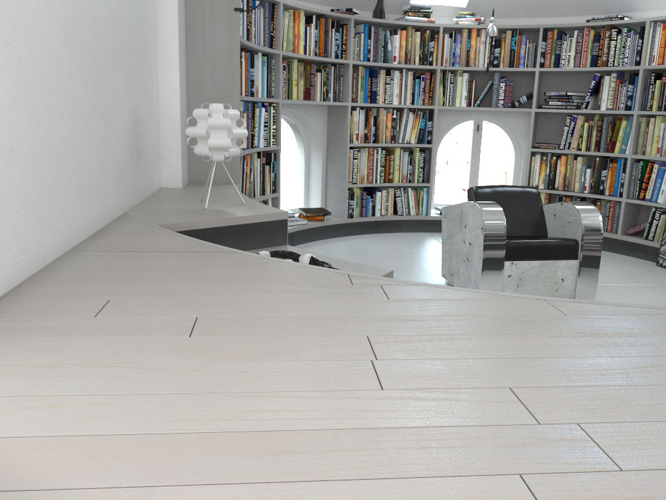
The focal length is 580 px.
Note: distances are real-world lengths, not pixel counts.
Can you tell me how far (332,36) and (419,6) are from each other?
37.9 inches

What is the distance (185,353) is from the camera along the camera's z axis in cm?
120

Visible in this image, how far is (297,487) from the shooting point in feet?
2.57

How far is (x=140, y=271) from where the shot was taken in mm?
1779

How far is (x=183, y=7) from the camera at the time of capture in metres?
3.64

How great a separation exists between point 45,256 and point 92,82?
2.62 feet

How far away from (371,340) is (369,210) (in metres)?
4.49

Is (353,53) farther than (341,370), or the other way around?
(353,53)

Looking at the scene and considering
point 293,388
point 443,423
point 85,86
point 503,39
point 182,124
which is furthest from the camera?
point 503,39

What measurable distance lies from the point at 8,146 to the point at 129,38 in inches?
56.8

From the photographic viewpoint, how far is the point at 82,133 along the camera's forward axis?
2140 mm

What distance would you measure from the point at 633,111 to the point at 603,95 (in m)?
0.34

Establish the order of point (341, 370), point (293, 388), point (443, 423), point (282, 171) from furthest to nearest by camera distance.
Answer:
point (282, 171) > point (341, 370) > point (293, 388) > point (443, 423)

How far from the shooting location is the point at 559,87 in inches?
225

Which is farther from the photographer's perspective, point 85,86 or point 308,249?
point 308,249

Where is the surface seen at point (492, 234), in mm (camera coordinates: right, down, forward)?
(980, 8, 3539)

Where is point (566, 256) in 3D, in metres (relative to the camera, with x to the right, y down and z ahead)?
(1.49, 0.15, 3.68)

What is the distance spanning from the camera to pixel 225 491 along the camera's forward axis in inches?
30.4

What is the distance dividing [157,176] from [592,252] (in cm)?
277

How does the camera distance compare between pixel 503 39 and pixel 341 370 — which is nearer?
pixel 341 370

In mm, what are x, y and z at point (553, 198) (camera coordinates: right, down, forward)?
(2261, -347, 5921)

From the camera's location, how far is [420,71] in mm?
5928

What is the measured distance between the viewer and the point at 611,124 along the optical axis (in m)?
5.27
